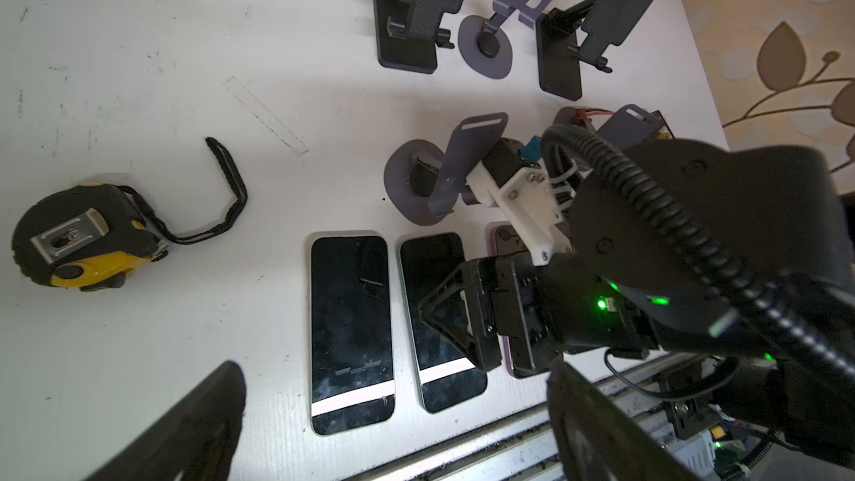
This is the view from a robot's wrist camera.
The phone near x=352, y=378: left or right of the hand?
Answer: Left
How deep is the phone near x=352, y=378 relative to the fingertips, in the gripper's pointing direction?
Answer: 11.4cm
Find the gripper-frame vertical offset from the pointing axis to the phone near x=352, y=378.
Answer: Down by 15.8cm
